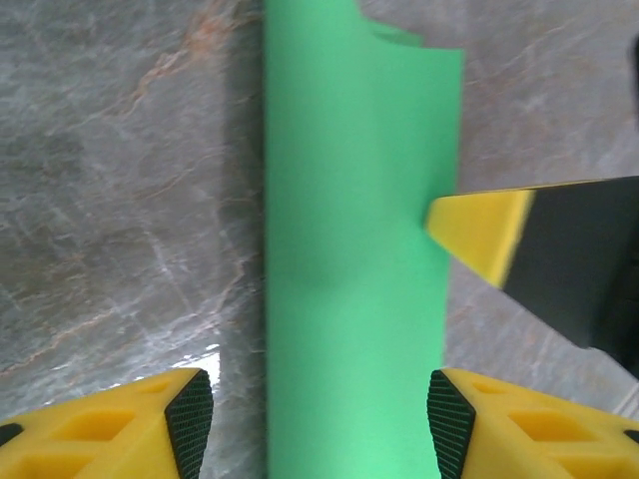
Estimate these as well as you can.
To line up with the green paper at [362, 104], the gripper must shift right.
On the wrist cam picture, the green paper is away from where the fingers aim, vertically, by 5.5 cm up.
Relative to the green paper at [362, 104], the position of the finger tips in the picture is lower.
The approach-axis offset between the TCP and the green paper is 7.7 cm.
